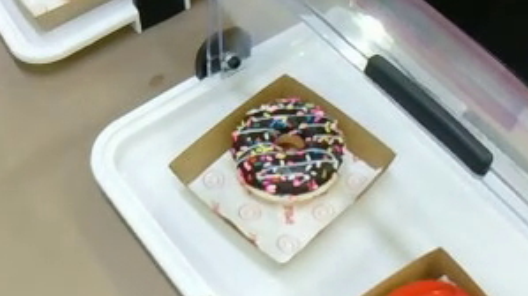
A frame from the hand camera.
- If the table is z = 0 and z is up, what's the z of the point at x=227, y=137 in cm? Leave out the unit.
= 2.5
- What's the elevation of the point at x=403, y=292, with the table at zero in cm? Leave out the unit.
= 4.1
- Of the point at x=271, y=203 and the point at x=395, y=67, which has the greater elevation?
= point at x=395, y=67
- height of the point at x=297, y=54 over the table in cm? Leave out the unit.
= 1.6
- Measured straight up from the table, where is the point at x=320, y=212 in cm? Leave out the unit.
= 2.0
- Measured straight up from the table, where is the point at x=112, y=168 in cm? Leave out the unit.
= 2.9
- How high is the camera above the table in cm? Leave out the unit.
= 46.7
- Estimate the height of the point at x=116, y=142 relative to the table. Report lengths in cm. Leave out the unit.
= 3.0
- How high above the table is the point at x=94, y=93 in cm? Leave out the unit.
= 0.0
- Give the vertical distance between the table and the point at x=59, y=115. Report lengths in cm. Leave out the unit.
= 0.0
